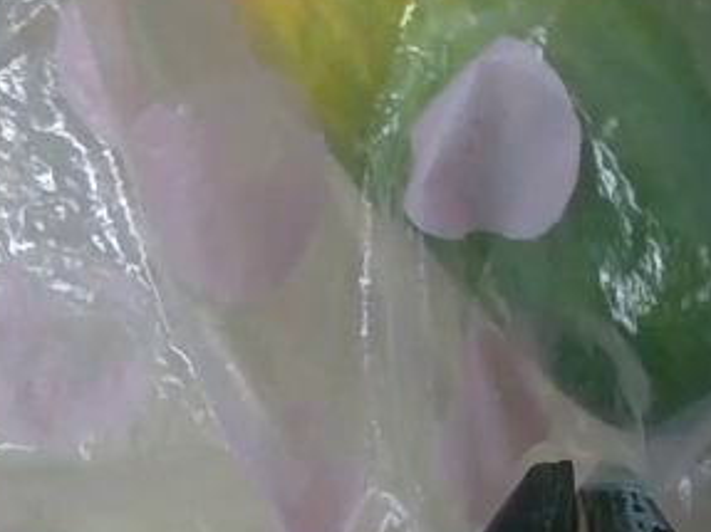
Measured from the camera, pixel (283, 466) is 21 centimetres away.
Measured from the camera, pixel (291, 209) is 20 centimetres away.
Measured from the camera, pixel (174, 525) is 22 centimetres away.
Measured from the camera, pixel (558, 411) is 16 centimetres away.
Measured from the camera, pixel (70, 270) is 23 centimetres away.
